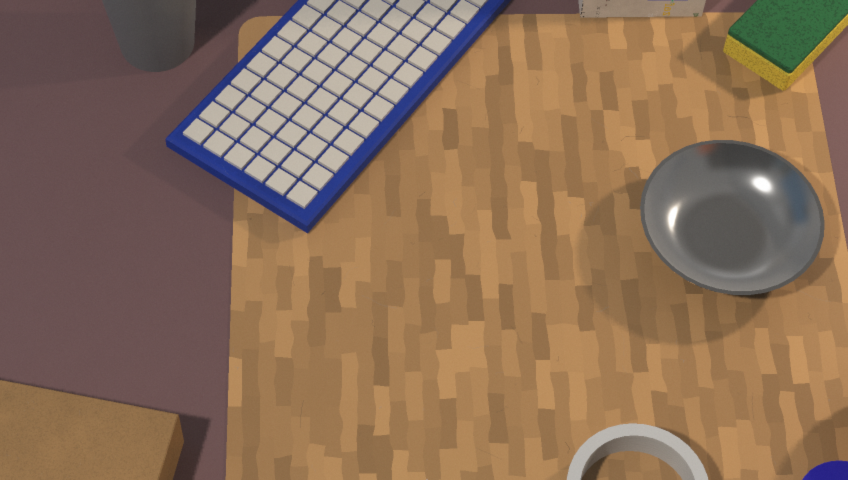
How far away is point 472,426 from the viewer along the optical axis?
1193 mm

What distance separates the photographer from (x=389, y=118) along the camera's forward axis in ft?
4.297

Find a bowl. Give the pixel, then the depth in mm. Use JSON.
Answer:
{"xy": [732, 217], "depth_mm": 1283}

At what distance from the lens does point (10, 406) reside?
1146 mm

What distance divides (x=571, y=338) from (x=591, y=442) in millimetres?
94

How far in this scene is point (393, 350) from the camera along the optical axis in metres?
1.223

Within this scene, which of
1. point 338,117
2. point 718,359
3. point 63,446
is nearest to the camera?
point 63,446

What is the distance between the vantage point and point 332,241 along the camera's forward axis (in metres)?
1.268

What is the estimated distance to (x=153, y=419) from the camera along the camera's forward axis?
114.4cm

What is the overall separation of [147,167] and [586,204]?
12.74 inches

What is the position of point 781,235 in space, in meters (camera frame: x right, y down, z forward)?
(0.258, -0.003, 1.274)

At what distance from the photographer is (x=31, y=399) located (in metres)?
1.149

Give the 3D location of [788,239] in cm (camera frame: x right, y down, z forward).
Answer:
(26.2, 0.0, 127.0)

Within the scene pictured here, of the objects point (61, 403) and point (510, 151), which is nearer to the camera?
point (61, 403)

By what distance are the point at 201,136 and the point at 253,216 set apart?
0.072 metres

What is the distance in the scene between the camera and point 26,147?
130.5cm

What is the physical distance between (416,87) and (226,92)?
0.466 feet

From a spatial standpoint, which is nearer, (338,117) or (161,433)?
(161,433)
